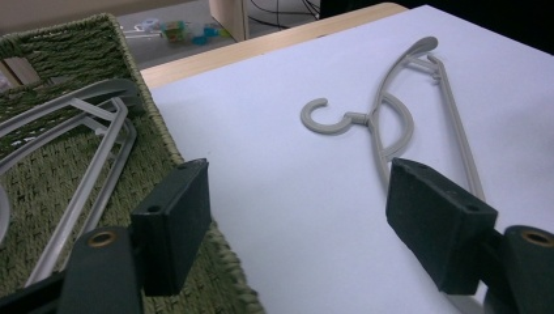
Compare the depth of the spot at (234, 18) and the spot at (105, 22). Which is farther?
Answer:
spot at (234, 18)
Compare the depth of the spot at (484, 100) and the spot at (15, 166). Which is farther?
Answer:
spot at (484, 100)
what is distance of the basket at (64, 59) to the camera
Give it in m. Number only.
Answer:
0.301
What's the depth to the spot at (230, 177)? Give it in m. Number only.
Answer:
0.302
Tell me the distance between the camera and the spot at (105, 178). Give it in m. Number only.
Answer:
0.294
